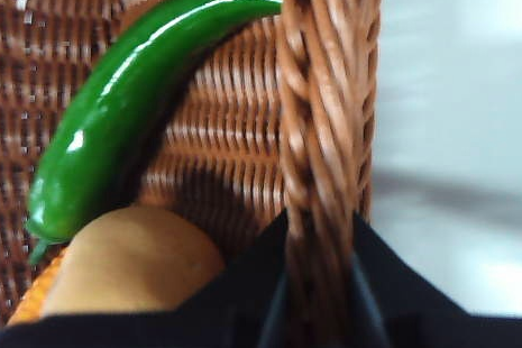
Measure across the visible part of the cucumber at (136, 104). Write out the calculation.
Actual size ≈ 3.4 cm
Opposite edges: (93, 70), (164, 126)
Size in pixels = √((164 − 93)² + (126 − 70)²) = 90 px
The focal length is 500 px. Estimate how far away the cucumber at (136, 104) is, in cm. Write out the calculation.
Depth = focal length × actual size / size in pixels = 500 × 3.4 / 90 = 18.9 cm
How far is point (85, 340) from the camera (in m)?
0.055
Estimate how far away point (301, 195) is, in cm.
10.1
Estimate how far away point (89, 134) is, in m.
0.175
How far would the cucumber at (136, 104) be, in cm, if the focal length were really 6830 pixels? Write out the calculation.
Depth = focal length × actual size / size in pixels = 6830 × 3.4 / 90 = 258.0 cm
